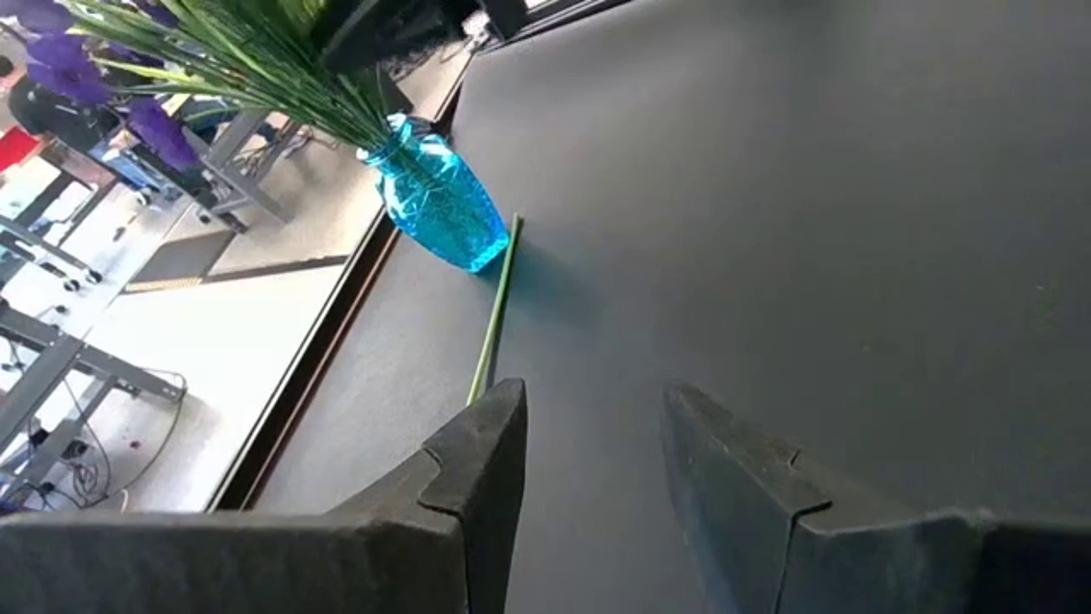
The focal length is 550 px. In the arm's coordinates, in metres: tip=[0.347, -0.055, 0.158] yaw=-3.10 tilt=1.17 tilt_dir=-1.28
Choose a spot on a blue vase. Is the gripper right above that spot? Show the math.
Blue vase: at (437, 202)
Where the gripper would land: (793, 611)
Gap right in the picture ~ -0.153 m
Gap up in the picture ~ 0.273 m
Picture right, in the arm's axes = (cos(yaw), sin(yaw)) = (cos(-3.10), sin(-3.10)) = (-0.999, -0.042)
Picture up, in the arm's axes = (-sin(yaw), cos(yaw)) = (0.042, -0.999)
Move = gap right * picture right + gap up * picture up = -0.153 * (-0.999, -0.042) + 0.273 * (0.042, -0.999) = (0.164, -0.266) m
Target = tip + move = (0.347, -0.055) + (0.164, -0.266) = (0.511, -0.321) m
Length of the move = sqrt(0.164**2 + (-0.266)**2) = 0.312 m
Lined up (within 0.02 m)? 0.312 >= 0.02, so no
